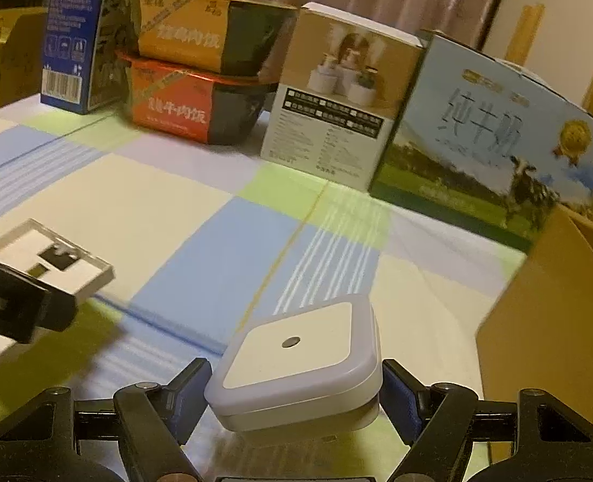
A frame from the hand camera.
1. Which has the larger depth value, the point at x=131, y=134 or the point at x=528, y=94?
the point at x=131, y=134
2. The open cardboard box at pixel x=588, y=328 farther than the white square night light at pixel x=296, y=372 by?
46 millimeters
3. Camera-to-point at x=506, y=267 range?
416 millimeters
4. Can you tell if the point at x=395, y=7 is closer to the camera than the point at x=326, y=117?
no
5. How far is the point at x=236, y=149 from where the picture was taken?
461 millimeters
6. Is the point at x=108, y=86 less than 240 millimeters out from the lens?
no
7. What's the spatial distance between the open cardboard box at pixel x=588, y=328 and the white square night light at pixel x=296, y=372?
155 millimeters
